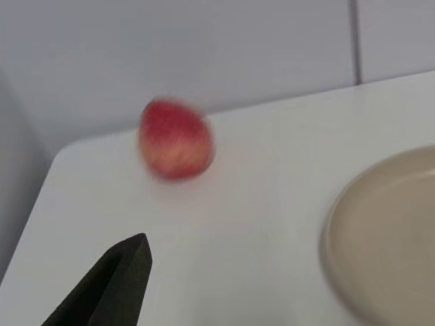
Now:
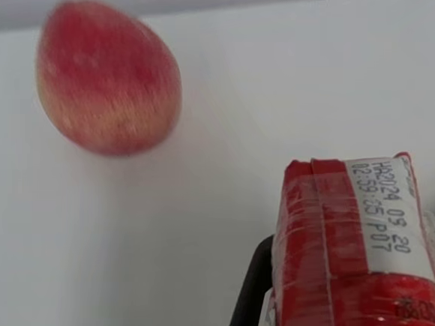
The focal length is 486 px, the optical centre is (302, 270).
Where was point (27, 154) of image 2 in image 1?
[129, 185]
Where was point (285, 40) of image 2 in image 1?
[278, 116]
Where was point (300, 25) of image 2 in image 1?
[288, 108]
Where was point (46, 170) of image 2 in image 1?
[139, 191]
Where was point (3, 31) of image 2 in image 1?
[117, 132]
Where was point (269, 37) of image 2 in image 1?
[269, 116]
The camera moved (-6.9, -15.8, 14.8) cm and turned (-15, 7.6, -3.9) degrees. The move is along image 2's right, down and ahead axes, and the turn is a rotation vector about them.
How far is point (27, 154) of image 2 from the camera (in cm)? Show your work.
Match in image 1: (129, 185)
Lens distortion: small
With the camera's turn undone = (129, 185) rotated by (15, -7.6, 3.9) degrees = (44, 17)
Parallax in y = 17 - 154 = -137 px
Pixels from centre = 17 - 270 = -253 px
Depth = (focal length * move down - pixels from centre * move ahead) / parallax = (486 * (-15.8) - (-253) * 14.8) / (-137) = (-7678.8 - (-3744.4)) / (-137) = -3934.4 / (-137) = 28.7 cm
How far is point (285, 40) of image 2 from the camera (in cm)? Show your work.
Match in image 1: (278, 116)
Lens distortion: small
With the camera's turn undone = (278, 116) rotated by (15, -7.6, 3.9) degrees = (222, -48)
Parallax in y = -48 - 40 = -88 px
Pixels from centre = -48 - 270 = -318 px
Depth = (focal length * move down - pixels from centre * move ahead) / parallax = (486 * (-15.8) - (-318) * 14.8) / (-88) = (-7678.8 - (-4706.4)) / (-88) = -2972.4 / (-88) = 33.8 cm
